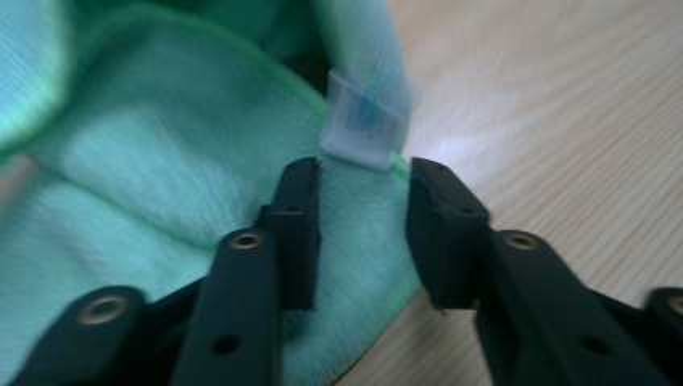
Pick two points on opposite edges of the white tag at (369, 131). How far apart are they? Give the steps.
True size ~ 2.3 cm
Endpoints: (329, 108), (396, 147)
Apparent size = sqrt((396 - 329)**2 + (147 - 108)**2) = 78 px
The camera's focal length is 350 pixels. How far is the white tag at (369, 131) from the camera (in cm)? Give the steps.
Depth = focal length * true size / apparent size = 350 * 2.3 / 78 = 10.3 cm
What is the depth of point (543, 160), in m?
0.119
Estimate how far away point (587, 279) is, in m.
0.103
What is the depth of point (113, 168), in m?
0.098
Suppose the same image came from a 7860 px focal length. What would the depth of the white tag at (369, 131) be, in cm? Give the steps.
Depth = focal length * true size / apparent size = 7860 * 2.3 / 78 = 231.8 cm
